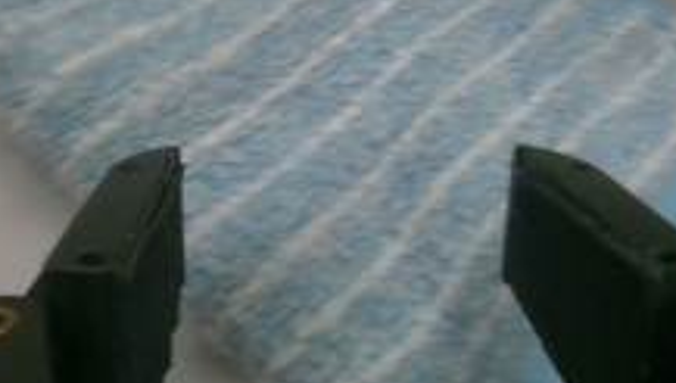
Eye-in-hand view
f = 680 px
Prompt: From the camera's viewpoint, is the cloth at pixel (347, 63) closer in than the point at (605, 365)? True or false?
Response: False.

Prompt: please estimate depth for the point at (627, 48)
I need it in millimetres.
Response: 187 millimetres, roughly.

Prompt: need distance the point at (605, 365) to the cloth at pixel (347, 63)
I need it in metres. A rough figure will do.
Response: Best guess: 0.10 metres.

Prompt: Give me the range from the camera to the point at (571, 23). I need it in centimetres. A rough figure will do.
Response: Looks like 18 centimetres.

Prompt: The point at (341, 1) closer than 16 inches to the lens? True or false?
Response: True.

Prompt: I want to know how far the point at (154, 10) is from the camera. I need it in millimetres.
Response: The depth is 149 millimetres.

